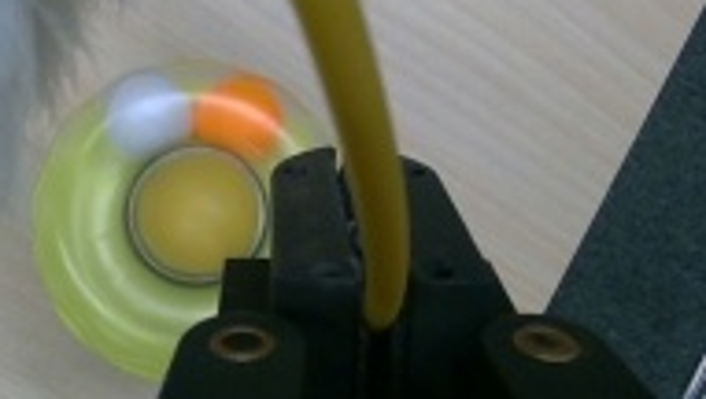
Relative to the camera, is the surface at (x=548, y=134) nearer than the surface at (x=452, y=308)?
no

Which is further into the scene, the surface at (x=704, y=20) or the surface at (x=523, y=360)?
the surface at (x=704, y=20)

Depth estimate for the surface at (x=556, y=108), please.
32.5 centimetres

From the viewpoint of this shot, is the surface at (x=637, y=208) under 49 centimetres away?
no

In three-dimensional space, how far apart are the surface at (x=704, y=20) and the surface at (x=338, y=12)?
116.6 centimetres

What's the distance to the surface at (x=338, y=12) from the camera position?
6.0 centimetres

